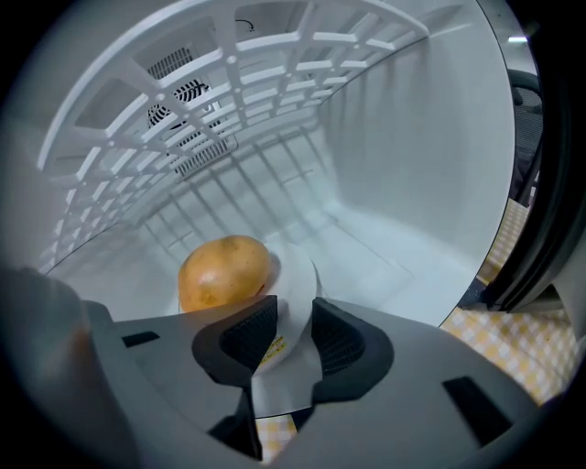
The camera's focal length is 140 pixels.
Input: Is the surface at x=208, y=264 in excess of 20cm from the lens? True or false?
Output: False.
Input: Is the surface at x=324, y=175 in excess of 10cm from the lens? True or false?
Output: True.
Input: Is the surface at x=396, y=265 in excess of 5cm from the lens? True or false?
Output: True.
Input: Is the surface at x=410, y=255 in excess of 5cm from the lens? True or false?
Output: True.
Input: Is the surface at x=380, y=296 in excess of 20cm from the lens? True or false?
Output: False.
